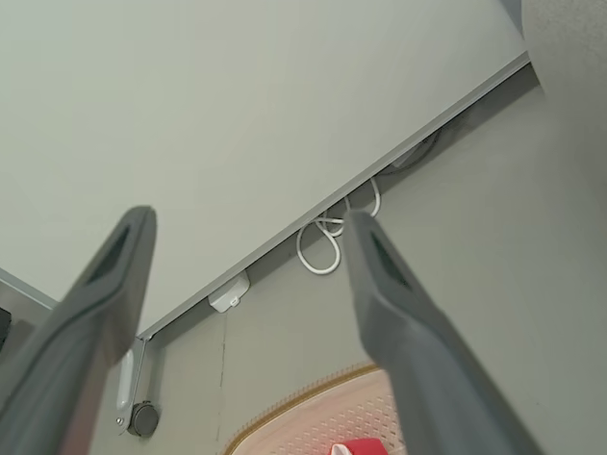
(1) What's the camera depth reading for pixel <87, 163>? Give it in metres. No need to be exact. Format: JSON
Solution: {"estimate_m": 0.74}
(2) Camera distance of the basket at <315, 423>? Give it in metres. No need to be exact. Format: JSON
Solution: {"estimate_m": 0.55}
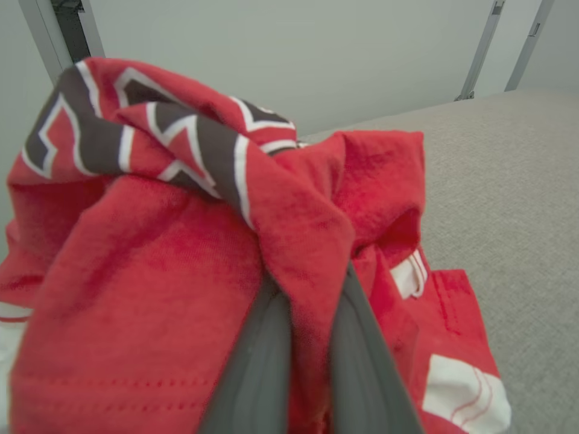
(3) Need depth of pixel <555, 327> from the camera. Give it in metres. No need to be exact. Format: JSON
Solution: {"estimate_m": 0.16}
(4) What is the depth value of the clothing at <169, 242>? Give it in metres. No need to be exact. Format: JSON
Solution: {"estimate_m": 0.09}
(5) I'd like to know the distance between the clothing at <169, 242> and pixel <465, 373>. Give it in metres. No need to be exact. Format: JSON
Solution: {"estimate_m": 0.12}
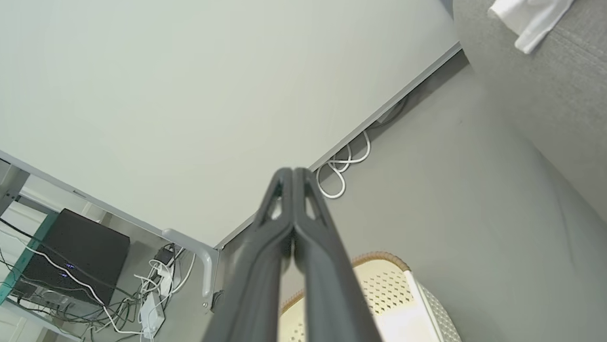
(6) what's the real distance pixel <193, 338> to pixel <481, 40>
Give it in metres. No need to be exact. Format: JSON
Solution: {"estimate_m": 1.08}
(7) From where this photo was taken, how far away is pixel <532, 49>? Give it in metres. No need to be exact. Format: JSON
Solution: {"estimate_m": 0.25}
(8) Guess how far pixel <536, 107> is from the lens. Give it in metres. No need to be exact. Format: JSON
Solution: {"estimate_m": 0.29}
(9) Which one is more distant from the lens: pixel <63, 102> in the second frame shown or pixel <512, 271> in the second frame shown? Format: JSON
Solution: {"estimate": "pixel <512, 271> in the second frame shown"}
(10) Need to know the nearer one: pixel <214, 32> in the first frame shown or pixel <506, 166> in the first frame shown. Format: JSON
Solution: {"estimate": "pixel <214, 32> in the first frame shown"}
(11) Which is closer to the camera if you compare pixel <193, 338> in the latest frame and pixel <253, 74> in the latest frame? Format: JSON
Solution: {"estimate": "pixel <253, 74> in the latest frame"}
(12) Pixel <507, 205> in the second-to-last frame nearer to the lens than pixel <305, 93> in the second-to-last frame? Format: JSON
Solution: {"estimate": true}
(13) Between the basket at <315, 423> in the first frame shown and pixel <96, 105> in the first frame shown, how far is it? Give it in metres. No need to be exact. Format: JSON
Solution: {"estimate_m": 0.54}
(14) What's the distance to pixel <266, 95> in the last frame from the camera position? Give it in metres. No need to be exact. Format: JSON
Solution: {"estimate_m": 0.73}
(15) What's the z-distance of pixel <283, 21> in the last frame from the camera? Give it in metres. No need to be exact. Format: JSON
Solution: {"estimate_m": 0.64}
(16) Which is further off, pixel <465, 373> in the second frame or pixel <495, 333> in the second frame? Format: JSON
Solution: {"estimate": "pixel <495, 333> in the second frame"}
